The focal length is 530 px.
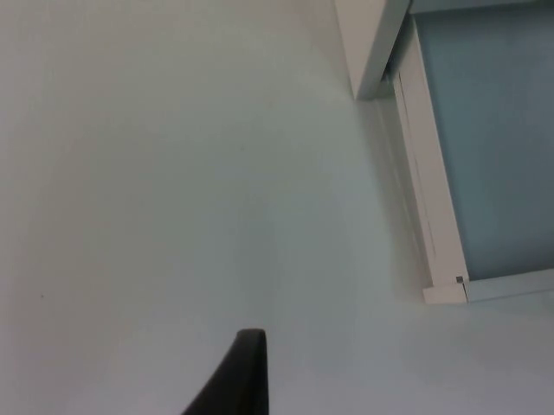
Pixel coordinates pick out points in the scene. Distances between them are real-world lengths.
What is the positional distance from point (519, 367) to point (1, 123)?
41.7 centimetres

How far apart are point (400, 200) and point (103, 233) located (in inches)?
8.64

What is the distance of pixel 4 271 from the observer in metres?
0.375

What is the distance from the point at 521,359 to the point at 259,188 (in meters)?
0.217

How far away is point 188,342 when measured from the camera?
0.362 meters

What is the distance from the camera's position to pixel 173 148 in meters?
0.408

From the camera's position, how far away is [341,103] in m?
0.423

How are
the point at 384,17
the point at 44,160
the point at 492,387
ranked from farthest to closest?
the point at 44,160
the point at 492,387
the point at 384,17

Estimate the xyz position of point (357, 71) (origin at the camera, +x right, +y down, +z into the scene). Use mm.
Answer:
(58, -110, 401)

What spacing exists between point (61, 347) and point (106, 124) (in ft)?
0.556

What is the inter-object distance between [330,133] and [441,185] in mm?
107

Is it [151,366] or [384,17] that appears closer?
[384,17]

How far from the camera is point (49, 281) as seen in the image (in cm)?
37.4

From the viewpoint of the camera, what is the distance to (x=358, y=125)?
0.418 meters

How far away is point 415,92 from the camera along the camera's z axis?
0.362m

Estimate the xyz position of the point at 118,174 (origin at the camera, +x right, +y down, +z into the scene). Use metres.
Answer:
(-0.122, -0.032, 0.401)

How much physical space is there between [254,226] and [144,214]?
0.081 m

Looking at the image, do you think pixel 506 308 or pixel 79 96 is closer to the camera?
pixel 506 308

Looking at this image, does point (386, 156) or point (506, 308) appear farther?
point (386, 156)

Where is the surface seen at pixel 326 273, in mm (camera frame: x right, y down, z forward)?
(33, 41, 379)

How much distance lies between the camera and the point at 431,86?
0.350 metres

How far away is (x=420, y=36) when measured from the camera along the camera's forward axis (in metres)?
0.348

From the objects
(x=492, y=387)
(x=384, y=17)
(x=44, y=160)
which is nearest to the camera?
(x=384, y=17)
